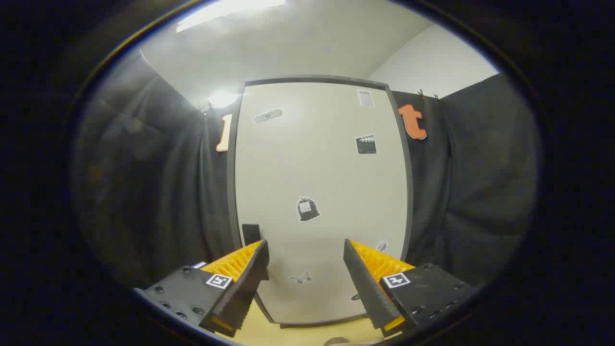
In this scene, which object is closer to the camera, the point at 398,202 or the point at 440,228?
the point at 398,202

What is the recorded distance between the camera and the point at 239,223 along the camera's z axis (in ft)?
0.78

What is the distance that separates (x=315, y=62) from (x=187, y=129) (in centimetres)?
154.7

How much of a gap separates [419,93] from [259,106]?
102.1 centimetres

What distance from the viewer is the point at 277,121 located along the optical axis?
0.841 ft

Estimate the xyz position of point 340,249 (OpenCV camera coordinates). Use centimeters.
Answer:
(5.1, 14.3, 25.2)

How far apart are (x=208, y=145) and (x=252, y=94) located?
0.69 metres

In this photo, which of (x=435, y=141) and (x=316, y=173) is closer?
(x=316, y=173)

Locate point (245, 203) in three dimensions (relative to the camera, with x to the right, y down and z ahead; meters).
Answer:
(-0.109, 0.047, 0.241)

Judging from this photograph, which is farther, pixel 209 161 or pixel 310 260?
pixel 209 161

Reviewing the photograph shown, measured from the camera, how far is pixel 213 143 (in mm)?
785

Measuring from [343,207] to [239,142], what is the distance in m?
0.22

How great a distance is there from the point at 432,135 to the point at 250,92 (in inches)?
34.99

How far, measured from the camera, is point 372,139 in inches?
10.82

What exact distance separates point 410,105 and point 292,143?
2.771 feet

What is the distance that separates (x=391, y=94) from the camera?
29.3cm

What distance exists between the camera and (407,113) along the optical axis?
0.68 metres

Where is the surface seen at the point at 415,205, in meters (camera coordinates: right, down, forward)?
(0.543, 0.160, 0.684)

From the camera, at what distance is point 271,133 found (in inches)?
9.99

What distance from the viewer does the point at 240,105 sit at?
249 millimetres

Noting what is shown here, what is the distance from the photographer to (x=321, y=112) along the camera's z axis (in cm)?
26.7
